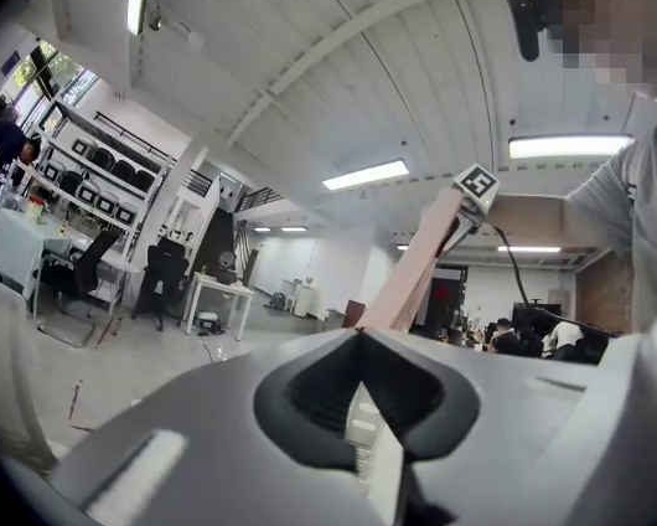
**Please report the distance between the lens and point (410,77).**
3.3 ft

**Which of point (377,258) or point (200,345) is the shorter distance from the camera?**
point (200,345)

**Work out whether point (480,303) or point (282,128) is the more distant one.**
point (480,303)

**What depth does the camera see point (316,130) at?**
6.6 ft

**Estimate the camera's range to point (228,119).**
6.9 ft

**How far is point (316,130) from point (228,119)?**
4.5 ft

